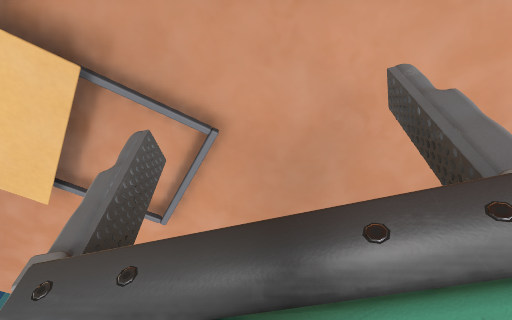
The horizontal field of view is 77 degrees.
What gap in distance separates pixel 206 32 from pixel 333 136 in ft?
0.534

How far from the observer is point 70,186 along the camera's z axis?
362 millimetres

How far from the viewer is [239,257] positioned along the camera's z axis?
62 millimetres

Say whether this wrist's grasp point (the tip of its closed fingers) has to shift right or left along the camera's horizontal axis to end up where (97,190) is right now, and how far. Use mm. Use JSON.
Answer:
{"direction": "left", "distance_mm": 65}

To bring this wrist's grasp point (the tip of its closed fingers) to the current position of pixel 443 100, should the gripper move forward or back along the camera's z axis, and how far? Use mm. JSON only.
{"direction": "back", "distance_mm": 47}

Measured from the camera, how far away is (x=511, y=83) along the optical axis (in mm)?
301

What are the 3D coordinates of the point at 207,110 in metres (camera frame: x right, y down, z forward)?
(-0.048, -0.049, 0.320)

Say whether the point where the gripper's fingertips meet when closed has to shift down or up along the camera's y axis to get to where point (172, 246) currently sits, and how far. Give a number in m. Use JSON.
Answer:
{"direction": "down", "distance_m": 0.038}

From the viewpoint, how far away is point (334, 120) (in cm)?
32.6

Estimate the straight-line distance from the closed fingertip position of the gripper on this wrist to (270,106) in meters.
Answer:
0.169

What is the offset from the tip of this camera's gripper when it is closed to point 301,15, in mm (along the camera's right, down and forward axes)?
(33, -101, 115)

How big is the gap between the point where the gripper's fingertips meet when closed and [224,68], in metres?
0.160

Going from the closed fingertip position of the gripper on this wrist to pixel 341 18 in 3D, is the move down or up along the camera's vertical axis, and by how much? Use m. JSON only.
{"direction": "up", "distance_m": 0.099}

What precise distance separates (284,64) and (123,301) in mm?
262

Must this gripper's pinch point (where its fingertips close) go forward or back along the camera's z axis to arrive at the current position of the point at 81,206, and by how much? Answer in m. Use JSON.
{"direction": "back", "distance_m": 0.035}

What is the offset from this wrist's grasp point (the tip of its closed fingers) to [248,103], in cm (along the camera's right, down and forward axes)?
(-1.2, -3.6, 16.4)

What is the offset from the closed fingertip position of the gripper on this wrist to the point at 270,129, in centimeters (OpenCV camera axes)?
(1.0, -1.2, 18.2)

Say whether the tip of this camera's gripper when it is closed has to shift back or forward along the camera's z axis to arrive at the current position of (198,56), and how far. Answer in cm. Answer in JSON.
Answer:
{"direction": "forward", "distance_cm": 13.6}

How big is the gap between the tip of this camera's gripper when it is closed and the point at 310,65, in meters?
0.162

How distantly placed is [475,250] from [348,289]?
0.021 metres
